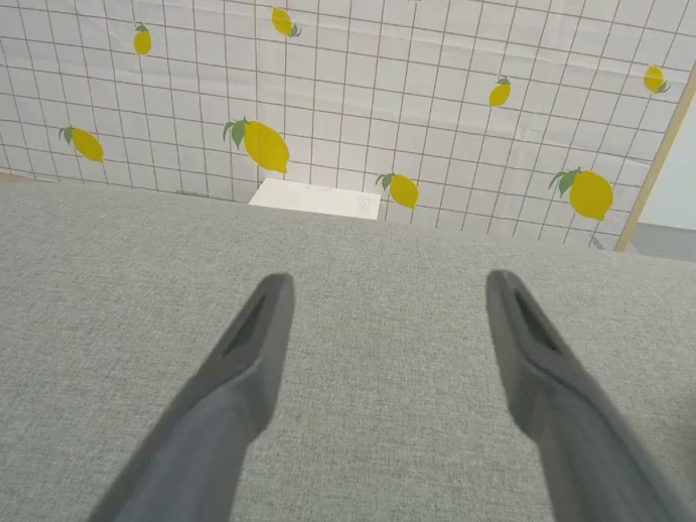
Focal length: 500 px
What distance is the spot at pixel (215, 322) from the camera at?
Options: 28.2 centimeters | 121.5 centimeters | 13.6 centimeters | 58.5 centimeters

28.2 centimeters

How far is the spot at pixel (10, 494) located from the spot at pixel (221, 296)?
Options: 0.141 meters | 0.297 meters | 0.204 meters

0.141 meters

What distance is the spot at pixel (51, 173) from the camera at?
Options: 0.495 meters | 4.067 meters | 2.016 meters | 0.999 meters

0.999 meters

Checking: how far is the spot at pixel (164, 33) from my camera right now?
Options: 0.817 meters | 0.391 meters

0.817 meters

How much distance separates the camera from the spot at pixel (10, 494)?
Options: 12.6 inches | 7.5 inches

7.5 inches

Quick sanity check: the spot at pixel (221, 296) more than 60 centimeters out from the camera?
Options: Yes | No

No

